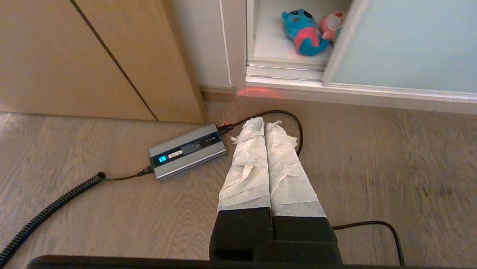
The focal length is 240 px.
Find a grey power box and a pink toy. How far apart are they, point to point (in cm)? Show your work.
Grey power box: at (188, 151), depth: about 72.7 cm
Pink toy: at (332, 21), depth: about 79.0 cm
Difference in the image plane: about 62.1 cm
Depth difference = 79.0 - 72.7 = 6.3 cm
Straight-line distance = sqrt(difference in the image plane^2 + depth difference^2) = sqrt(62.1^2 + 6.3^2) = 62.4 cm
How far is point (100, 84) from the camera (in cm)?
63.9
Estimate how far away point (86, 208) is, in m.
0.72
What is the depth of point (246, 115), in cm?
82.5
